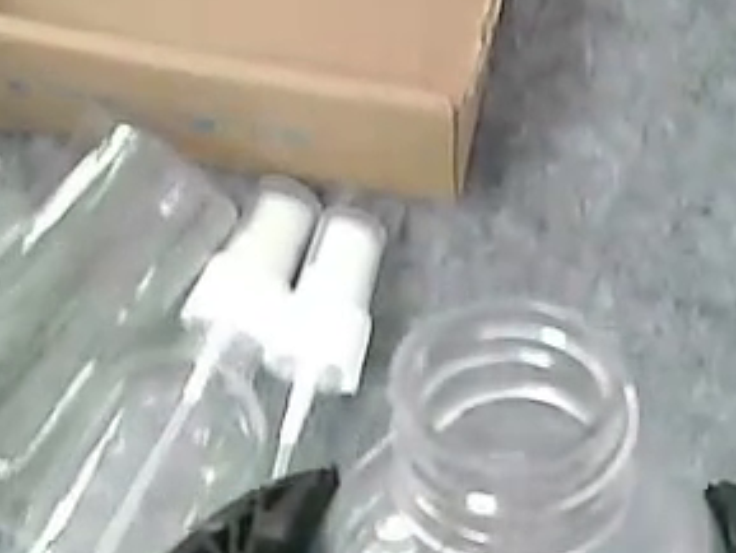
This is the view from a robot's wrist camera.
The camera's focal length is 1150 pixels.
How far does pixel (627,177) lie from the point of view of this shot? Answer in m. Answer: around 0.305 metres
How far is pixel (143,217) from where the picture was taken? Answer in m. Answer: around 0.286 metres
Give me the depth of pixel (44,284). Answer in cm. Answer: around 28.1 centimetres
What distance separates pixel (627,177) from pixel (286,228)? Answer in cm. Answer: around 9.2 centimetres
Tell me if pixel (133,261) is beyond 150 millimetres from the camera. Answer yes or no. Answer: yes
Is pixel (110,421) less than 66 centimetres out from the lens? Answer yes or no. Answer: yes
